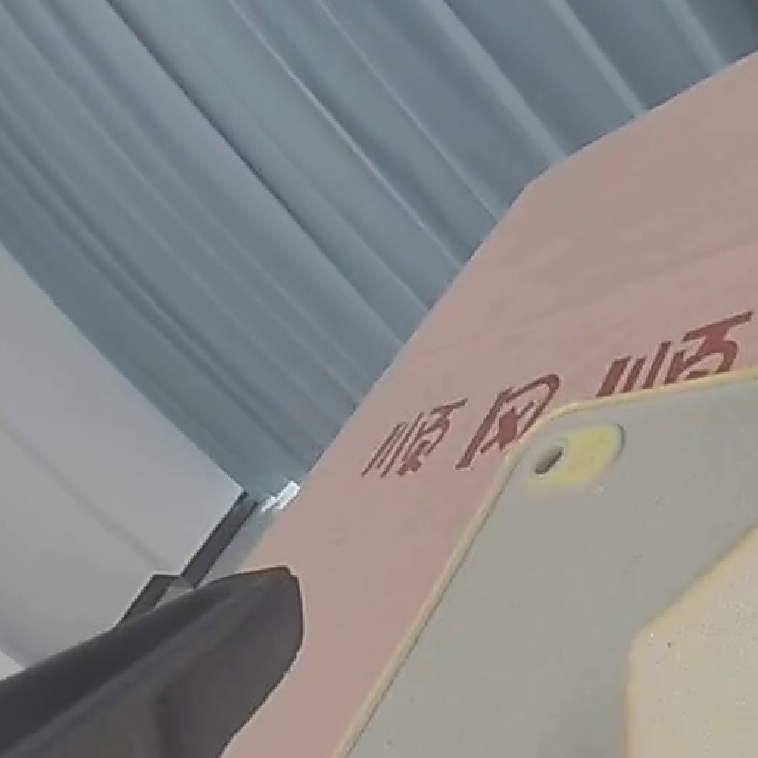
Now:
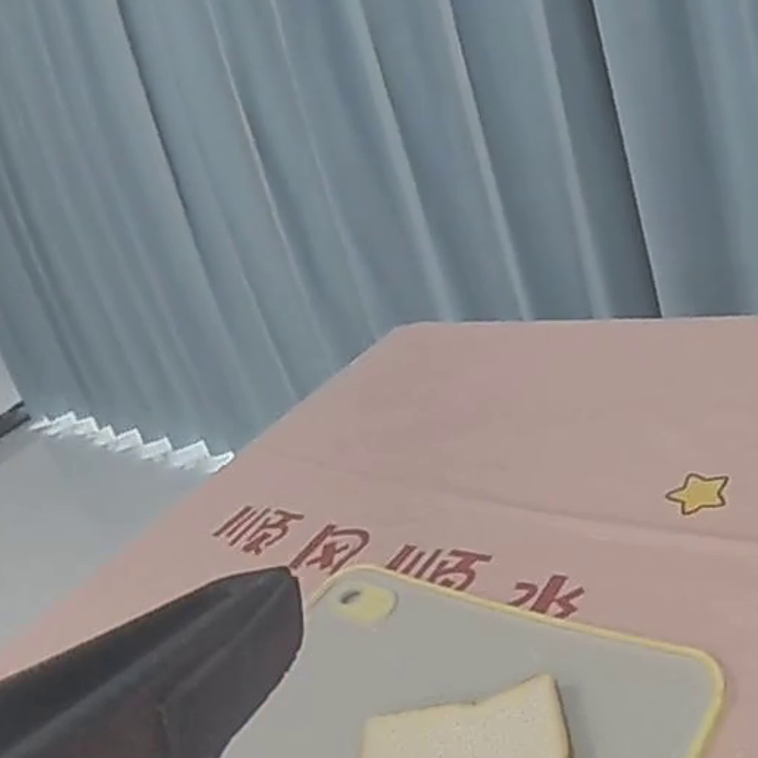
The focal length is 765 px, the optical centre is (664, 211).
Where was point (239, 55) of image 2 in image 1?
[286, 44]
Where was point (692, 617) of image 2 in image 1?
out of view
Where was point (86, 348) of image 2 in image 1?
[275, 413]
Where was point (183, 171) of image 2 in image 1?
[286, 192]
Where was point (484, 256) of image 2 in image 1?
[614, 129]
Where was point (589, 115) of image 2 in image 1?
out of view
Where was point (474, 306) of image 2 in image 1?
hidden
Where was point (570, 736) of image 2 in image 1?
out of view
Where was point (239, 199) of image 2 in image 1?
[349, 192]
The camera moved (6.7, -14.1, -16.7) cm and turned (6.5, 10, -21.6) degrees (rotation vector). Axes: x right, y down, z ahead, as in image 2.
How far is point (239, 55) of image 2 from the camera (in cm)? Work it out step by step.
Same point in image 1: (286, 44)
Lens distortion: too large to triangulate
Depth: about 144.2 cm
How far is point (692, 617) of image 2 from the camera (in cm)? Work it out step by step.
Same point in image 1: out of view, so can't triangulate
Depth: about 35.0 cm
